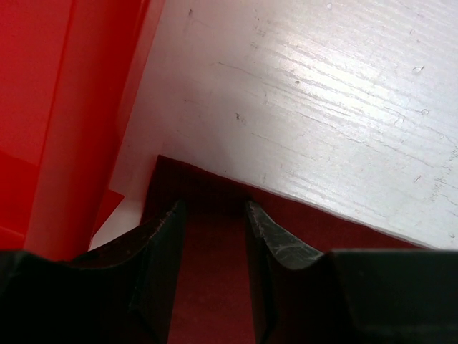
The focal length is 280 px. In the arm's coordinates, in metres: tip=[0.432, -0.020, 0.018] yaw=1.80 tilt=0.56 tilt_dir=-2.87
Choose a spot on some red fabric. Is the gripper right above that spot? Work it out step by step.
Red fabric: at (212, 311)
Where the gripper would land: (213, 203)
Error right in the image ≈ -0.002 m
Error up in the image ≈ -0.075 m
Image right, in the arm's axes = (cos(yaw), sin(yaw)) = (cos(1.80), sin(1.80)) = (-0.227, 0.974)
Image up, in the arm's axes = (-sin(yaw), cos(yaw)) = (-0.974, -0.227)
Move = error right * image right + error up * image up = -0.002 * (-0.227, 0.974) + (-0.075) * (-0.974, -0.227) = (0.074, 0.015) m
Goal = tip + move = (0.432, -0.020) + (0.074, 0.015) = (0.506, -0.005) m
Distance to move = sqrt(0.074^2 + 0.015^2) = 0.076 m
Lined up (within 0.02 m)? 0.076 >= 0.02, so no
